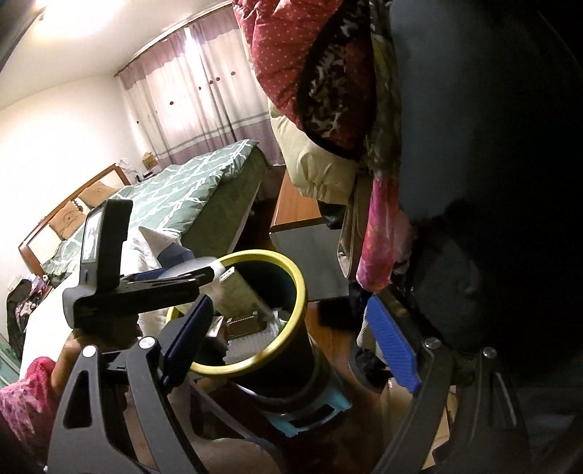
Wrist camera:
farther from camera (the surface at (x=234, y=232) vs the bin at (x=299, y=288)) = The surface at (x=234, y=232)
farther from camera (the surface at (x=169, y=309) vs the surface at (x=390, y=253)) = The surface at (x=169, y=309)
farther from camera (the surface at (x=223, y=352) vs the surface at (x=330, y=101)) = The surface at (x=223, y=352)
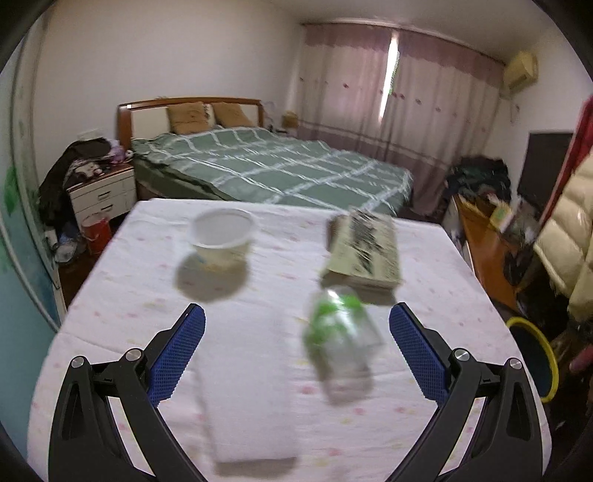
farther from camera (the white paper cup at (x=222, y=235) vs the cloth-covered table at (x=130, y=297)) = The white paper cup
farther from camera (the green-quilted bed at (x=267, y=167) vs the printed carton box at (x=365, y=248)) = The green-quilted bed
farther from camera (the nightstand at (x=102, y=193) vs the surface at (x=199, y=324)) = The nightstand at (x=102, y=193)
